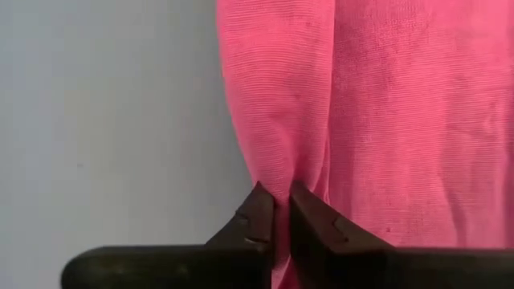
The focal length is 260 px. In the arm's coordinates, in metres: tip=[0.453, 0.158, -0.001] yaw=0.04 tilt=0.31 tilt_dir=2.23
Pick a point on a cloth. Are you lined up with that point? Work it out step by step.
Cloth: pixel (368, 80)
Going straight down, the gripper lands at: (284, 187)
Offset right in the picture ≈ 0.035 m
Offset up in the picture ≈ 0.046 m
Picture right, in the arm's axes = (cos(yaw), sin(yaw)) = (cos(0.04), sin(0.04)) = (0.999, 0.040)
Picture up, in the arm's axes = (-sin(yaw), cos(yaw)) = (-0.040, 0.999)
Move = offset right * picture right + offset up * picture up = 0.035 * (0.999, 0.040) + 0.046 * (-0.040, 0.999) = (0.033, 0.047) m
Goal = tip + move = (0.453, 0.158) + (0.033, 0.047) = (0.486, 0.205) m
Length of the move = sqrt(0.033^2 + 0.047^2) = 0.057 m
Lined up (within 0.02 m)? 0.057 >= 0.02, so no
